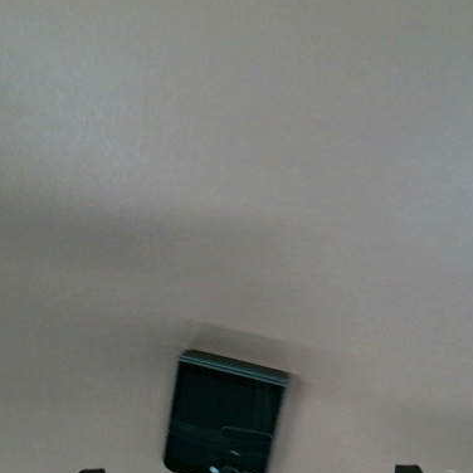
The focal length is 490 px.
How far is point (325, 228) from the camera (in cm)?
29.7
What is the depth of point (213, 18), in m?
0.28
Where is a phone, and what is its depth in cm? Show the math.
Position in the image: (223, 422)
Edges: (172, 409), (275, 433)
Size in the image = sqrt((275 - 172)^2 + (433 - 409)^2) = 106 px
True size: about 6.8 cm
Depth = focal length * true size / size in the image = 490 * 6.8 / 106 = 31.4 cm
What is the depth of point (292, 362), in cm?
31.5
